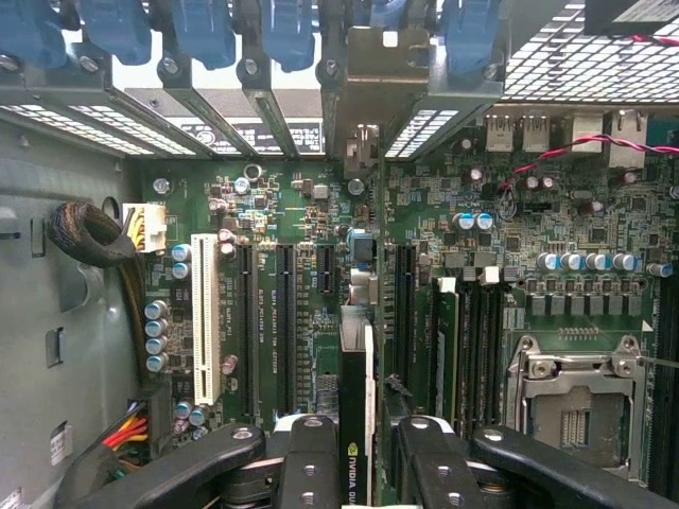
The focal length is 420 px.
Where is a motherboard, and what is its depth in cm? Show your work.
Location: (499, 288)
Edge pixels: (147, 334), (659, 298)
Size in pixels = √((659 - 147)² + (334 - 298)²) = 513 px
Real size ≈ 27.1 cm
Distance = focal length × real size / size in pixels = 420 × 27.1 / 513 = 22.2 cm
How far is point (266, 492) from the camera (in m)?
0.093
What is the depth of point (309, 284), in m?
0.220
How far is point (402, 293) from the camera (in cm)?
21.8
